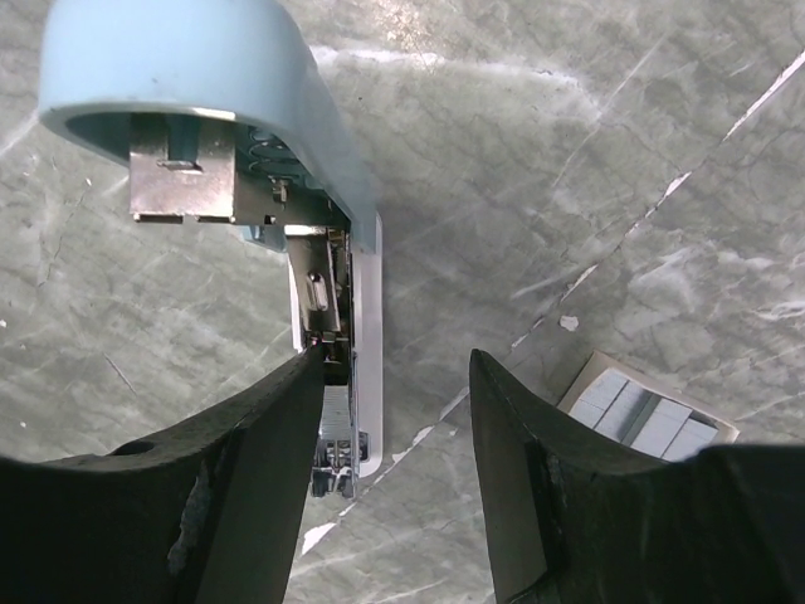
How much lateral travel brings the tool tip in line with the stapler? Measure in cm. Leave out the unit. Positive means left.
1.5
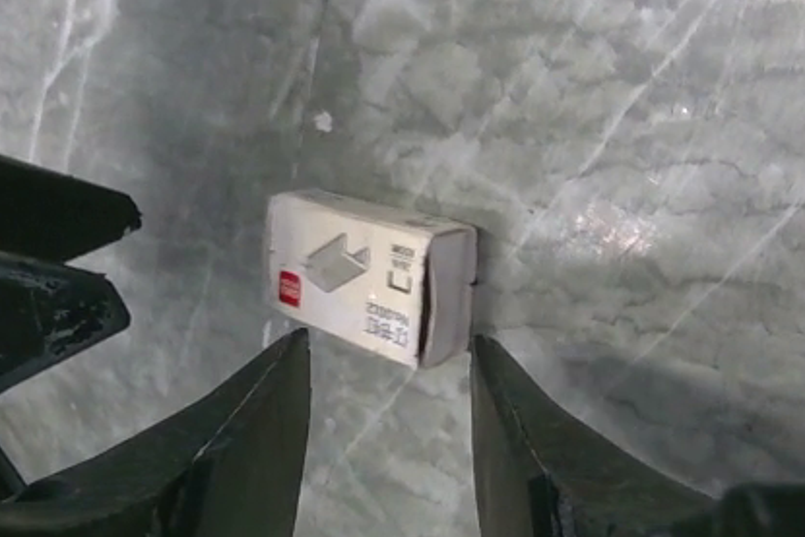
How much lateral travel brings the tool tip in line with the box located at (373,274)? Measure in cm. Leave out the unit. Use signs: + is left.
0.4
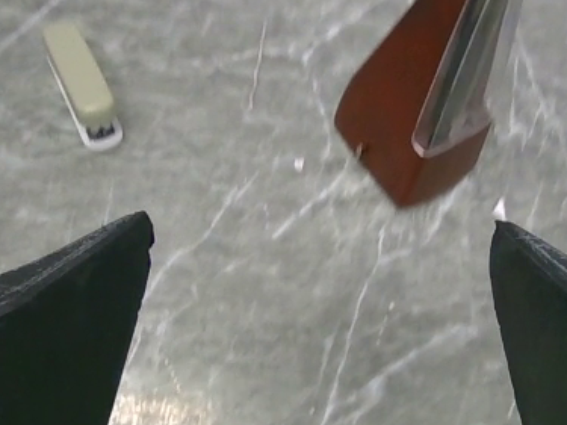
How much lateral travel brings the tool tip in line with the brown wooden metronome? Measure in cm. Leave out the unit. Count left as positive.
-5.4
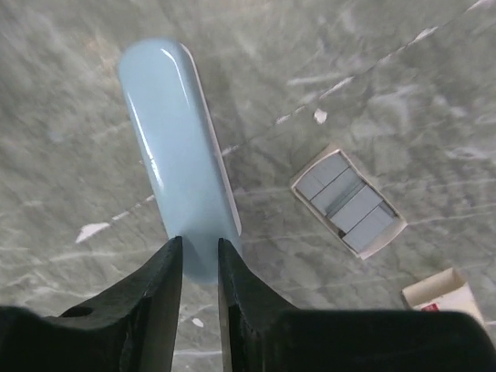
How much lateral travel brings the tool tip in line with the cream-tan staple box located at (444,291)? Measure in cm. Leave out the unit. Positive means left.
-13.3
